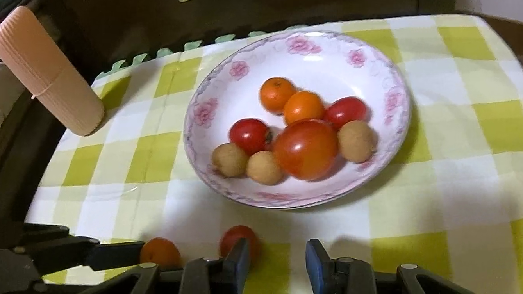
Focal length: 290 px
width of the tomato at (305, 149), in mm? 40
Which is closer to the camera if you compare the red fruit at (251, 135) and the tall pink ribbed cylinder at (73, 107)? red fruit
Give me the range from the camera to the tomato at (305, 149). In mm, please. 185
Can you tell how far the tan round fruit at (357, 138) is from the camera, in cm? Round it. 19
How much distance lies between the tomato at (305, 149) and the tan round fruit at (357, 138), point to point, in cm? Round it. 4
